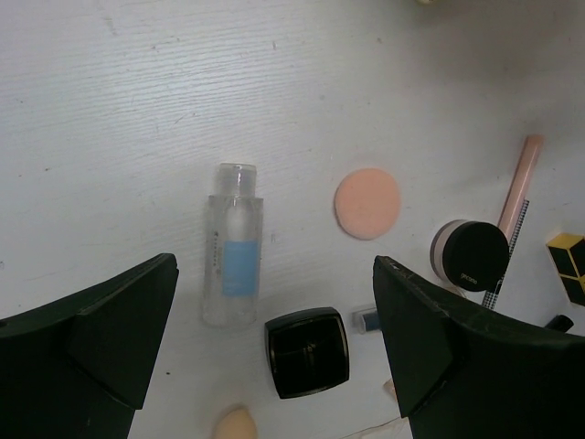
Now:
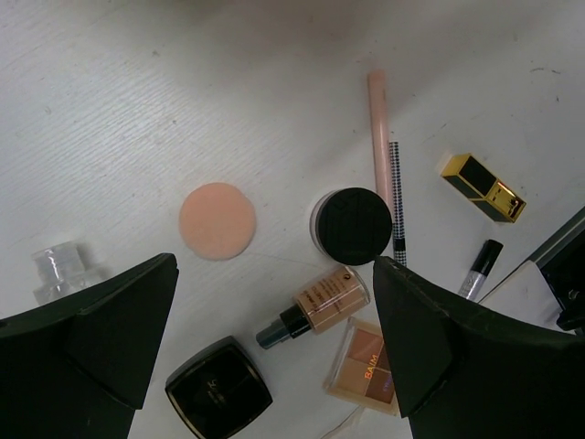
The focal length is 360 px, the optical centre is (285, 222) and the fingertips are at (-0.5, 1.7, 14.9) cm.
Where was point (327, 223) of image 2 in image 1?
[456, 245]
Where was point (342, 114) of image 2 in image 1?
[495, 159]
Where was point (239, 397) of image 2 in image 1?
[325, 364]
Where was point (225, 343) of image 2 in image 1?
[331, 311]
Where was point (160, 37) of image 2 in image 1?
[387, 29]
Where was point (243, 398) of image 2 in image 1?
[327, 367]
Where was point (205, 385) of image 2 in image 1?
[303, 342]
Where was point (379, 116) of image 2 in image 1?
[524, 175]
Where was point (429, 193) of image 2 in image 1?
[532, 255]
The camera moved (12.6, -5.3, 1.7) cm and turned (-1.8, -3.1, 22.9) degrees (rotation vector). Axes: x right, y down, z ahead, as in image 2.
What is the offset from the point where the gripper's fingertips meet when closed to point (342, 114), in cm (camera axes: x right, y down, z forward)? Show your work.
In image 1: (495, 159)
Lens distortion: small
Without the rotation = (495, 159) rotated by (1.8, 3.1, -22.9) degrees = (478, 61)
Disparity in x = 478 - 342 = 136 px
Pixels from centre = 478 - 285 = 193 px
Depth = (focal length · move right - pixels from centre · move ahead) / disparity = (360 · 12.6 - 193 · 1.7) / 136 = (4536 - 328.1) / 136 = 4207.9 / 136 = 30.9 cm
Right of the camera = (x - centre x) · depth / focal length = (342 - 285) · 30.9 / 360 = 4.9 cm
Down from the camera = (y - centre y) · depth / focal length = (114 - 222) · 30.9 / 360 = -9.3 cm
Offset = (right, down, depth) - fingertips = (4.9, -9.3, 30.9) - (-0.5, 1.7, 14.9) = (5.4, -11.0, 16.0) cm
Between the fingers? no
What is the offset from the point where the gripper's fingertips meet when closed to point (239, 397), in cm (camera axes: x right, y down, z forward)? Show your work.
In image 1: (325, 364)
Lens distortion: small
Without the rotation = (325, 364) rotated by (1.8, 3.1, -22.9) degrees = (394, 322)
Disparity in x = 394 - 239 = 155 px
Pixels from centre = 394 - 285 = 109 px
Depth = (focal length · move right - pixels from centre · move ahead) / disparity = (360 · 12.6 - 109 · 1.7) / 155 = (4536 - 185.3) / 155 = 4350.7 / 155 = 28.1 cm
Right of the camera = (x - centre x) · depth / focal length = (239 - 285) · 28.1 / 360 = -3.6 cm
Down from the camera = (y - centre y) · depth / focal length = (397 - 222) · 28.1 / 360 = 13.7 cm
Offset = (right, down, depth) - fingertips = (-3.6, 13.7, 28.1) - (-0.5, 1.7, 14.9) = (-3.1, 12.0, 13.2) cm
Between the fingers? no
